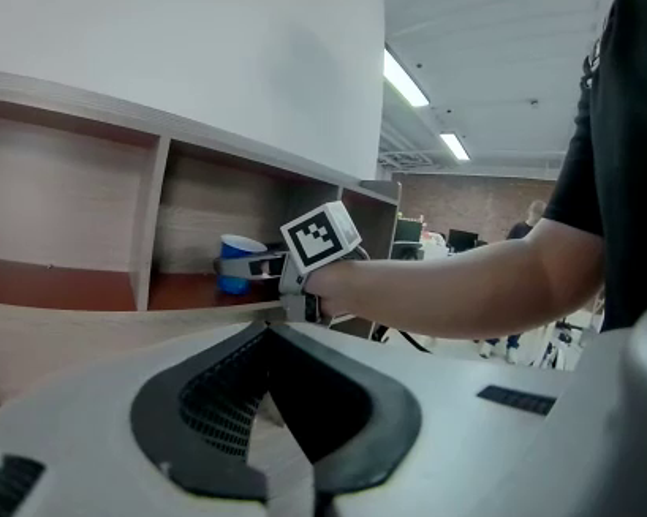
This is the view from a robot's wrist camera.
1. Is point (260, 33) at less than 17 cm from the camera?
nope
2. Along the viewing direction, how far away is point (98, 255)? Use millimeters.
~264 mm
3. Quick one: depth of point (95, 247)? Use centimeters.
~25.8 cm
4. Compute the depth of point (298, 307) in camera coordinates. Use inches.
~12.6 in
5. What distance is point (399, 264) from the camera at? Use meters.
~0.286 m
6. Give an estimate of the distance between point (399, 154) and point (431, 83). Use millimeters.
~1927 mm
